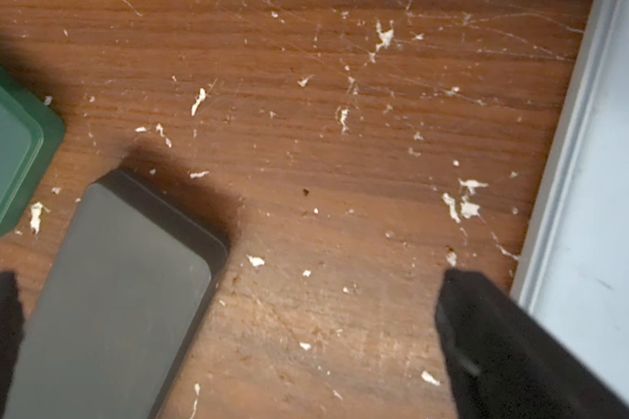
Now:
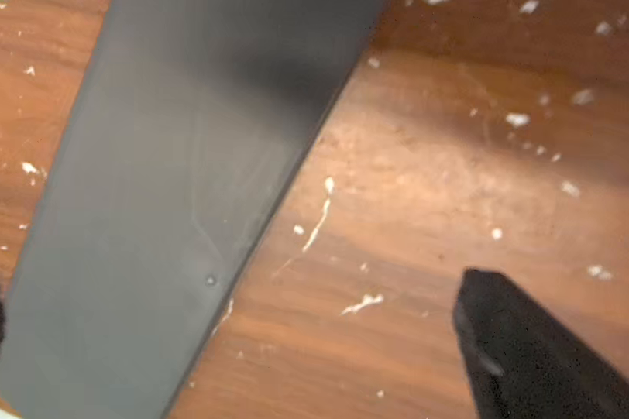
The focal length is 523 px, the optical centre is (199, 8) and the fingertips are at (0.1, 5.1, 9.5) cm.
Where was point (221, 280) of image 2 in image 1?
out of view
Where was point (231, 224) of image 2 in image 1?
out of view
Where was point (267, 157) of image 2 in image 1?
[148, 374]
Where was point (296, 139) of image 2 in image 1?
[171, 354]
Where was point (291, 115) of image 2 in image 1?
[162, 346]
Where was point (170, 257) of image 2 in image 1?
out of view
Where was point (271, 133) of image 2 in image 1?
[151, 358]
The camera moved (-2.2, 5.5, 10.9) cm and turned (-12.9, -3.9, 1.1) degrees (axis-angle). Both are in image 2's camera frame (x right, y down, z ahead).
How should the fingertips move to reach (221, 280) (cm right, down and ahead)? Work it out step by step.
Same point in image 1: out of view, so can't triangulate
Estimated depth ≈ 15.4 cm
Right of the camera ≈ 0.6 cm
Down from the camera ≈ 7.5 cm
From the fingertips = (right, down, depth) - fingertips = (0.6, 7.5, 15.4) - (0.1, 5.1, 9.5) = (0.5, 2.4, 5.9) cm
If I closed now, would that point be between the fingertips? no
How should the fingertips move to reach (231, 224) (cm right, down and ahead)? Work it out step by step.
Same point in image 1: out of view, so can't triangulate
Estimated depth ≈ 15.0 cm
Right of the camera ≈ 0.9 cm
Down from the camera ≈ 5.8 cm
From the fingertips = (right, down, depth) - fingertips = (0.9, 5.8, 15.0) - (0.1, 5.1, 9.5) = (0.8, 0.7, 5.5) cm
If I closed now, would that point be between the fingertips? no
